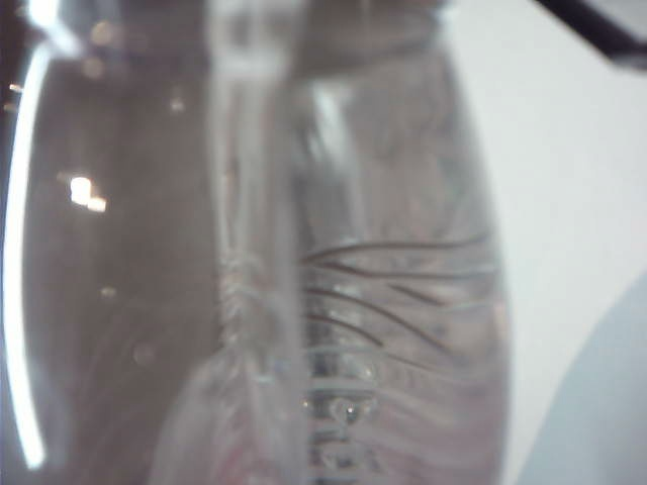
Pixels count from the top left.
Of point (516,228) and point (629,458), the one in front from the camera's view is point (629,458).
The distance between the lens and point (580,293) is 6.9 in.
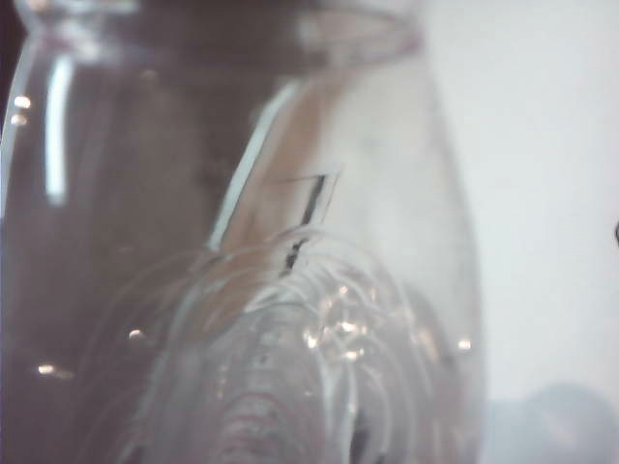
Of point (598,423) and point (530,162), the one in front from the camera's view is point (598,423).
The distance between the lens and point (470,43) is 11.9 in.
